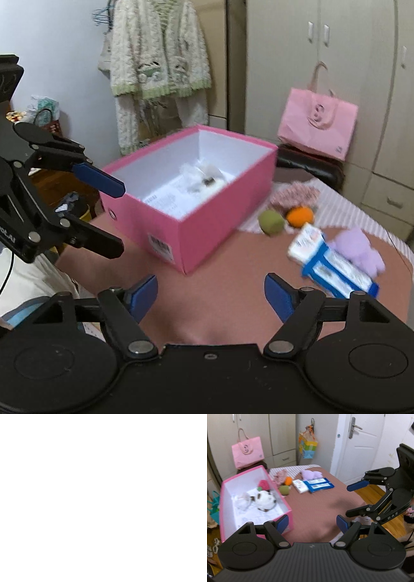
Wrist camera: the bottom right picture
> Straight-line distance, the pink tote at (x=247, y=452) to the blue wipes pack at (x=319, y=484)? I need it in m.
0.789
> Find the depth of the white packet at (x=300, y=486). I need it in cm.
42.4
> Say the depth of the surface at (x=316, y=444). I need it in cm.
83.4
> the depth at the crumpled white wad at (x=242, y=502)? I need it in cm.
30.7
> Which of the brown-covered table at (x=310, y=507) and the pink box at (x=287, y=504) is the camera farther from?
brown-covered table
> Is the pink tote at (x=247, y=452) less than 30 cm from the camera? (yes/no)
No
